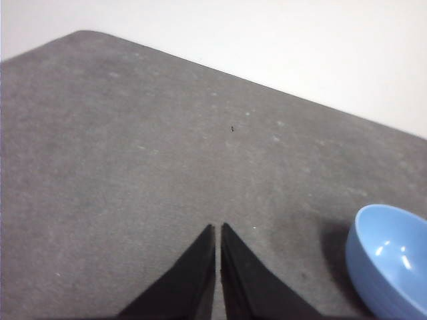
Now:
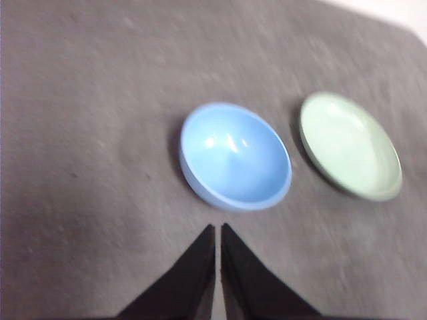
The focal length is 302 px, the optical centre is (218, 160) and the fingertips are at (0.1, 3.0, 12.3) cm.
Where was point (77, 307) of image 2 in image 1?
out of view
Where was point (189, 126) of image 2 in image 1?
[358, 216]
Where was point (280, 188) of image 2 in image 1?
out of view
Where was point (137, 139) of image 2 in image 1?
[290, 232]
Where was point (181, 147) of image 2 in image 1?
[353, 238]
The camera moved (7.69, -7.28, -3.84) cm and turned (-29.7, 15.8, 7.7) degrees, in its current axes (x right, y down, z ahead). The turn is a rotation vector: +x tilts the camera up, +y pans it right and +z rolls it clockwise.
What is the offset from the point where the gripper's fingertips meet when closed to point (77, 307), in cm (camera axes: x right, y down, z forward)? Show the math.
Same point in image 1: out of view, so can't triangulate
Depth ~ 25.0 cm
Right of the camera = (x - centre x) * depth / focal length = (77 - 218) * 25.0 / 302 = -11.7 cm
Down from the camera = (y - centre y) * depth / focal length = (307 - 160) * 25.0 / 302 = 12.2 cm
Offset = (right, down, depth) - fingertips = (-11.7, 12.2, 25.0) - (0.1, 3.0, 12.3) = (-11.8, 9.2, 12.7) cm
If I closed now, would that point be between the fingertips? no
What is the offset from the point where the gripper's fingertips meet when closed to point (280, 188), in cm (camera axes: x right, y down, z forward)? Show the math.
Same point in image 1: out of view, so can't triangulate
Depth ~ 34.0 cm
Right of the camera = (x - centre x) * depth / focal length = (280 - 218) * 34.0 / 302 = 7.0 cm
Down from the camera = (y - centre y) * depth / focal length = (188 - 160) * 34.0 / 302 = 3.2 cm
Offset = (right, down, depth) - fingertips = (7.0, 3.2, 34.0) - (0.1, 3.0, 12.3) = (6.9, 0.2, 21.7) cm
If I closed now, would that point be between the fingertips? no
